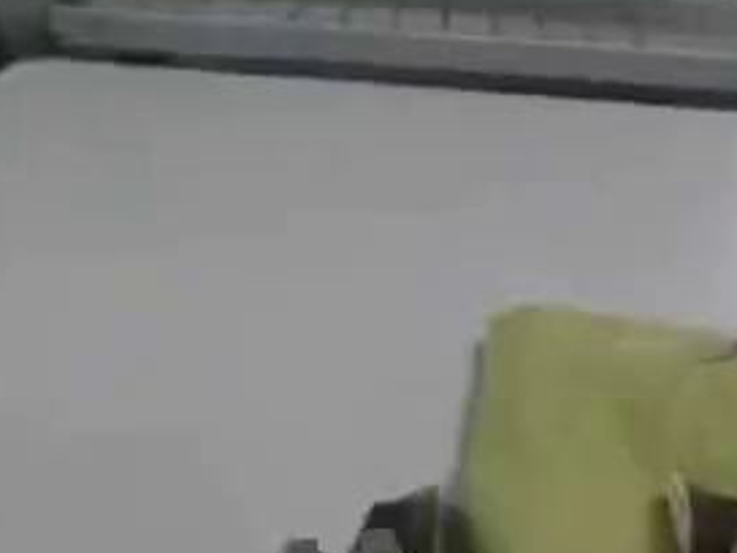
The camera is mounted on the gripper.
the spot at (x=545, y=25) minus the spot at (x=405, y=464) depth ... 82.4 cm.
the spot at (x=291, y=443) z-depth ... 25.5 cm.
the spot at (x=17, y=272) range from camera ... 34.7 cm.
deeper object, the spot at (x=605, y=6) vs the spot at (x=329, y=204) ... The spot at (x=605, y=6).
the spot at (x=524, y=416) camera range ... 24.3 cm.
